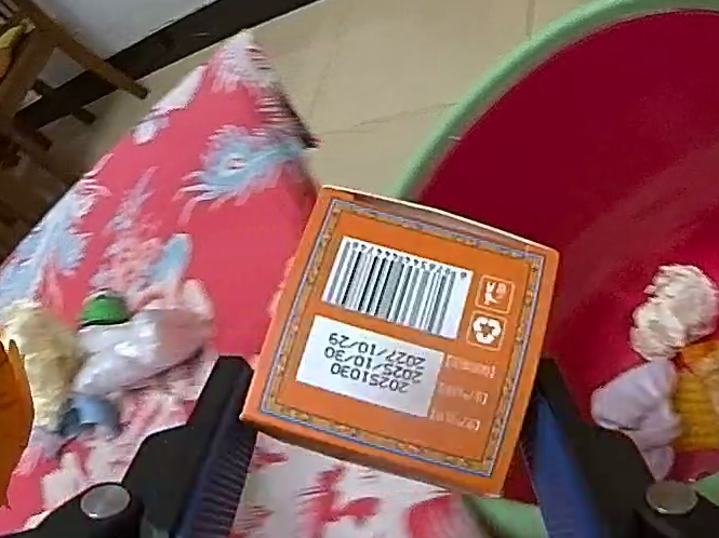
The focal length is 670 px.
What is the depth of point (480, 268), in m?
0.112
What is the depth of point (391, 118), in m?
1.235
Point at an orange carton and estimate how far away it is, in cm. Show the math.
Location: (401, 348)
Edges: (277, 299), (533, 378)
Size in pixels = sqrt((533 - 277)^2 + (378 - 299)^2) = 268 px
True size: about 4.4 cm
Distance from the camera = focal length * true size / size in pixels = 670 * 4.4 / 268 = 11.0 cm
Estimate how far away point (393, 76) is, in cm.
130.5
